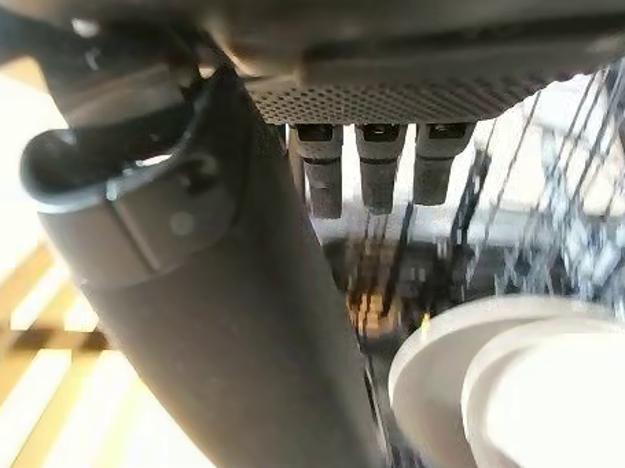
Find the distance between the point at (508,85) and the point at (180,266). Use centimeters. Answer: 5.5
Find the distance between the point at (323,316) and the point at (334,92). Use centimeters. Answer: 3.9
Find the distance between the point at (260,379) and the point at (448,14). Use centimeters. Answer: 5.7
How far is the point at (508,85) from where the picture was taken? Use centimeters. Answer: 6.4
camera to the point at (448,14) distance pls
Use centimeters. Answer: 4.8
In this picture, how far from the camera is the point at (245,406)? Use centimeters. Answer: 6.9
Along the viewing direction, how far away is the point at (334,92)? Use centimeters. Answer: 7.4
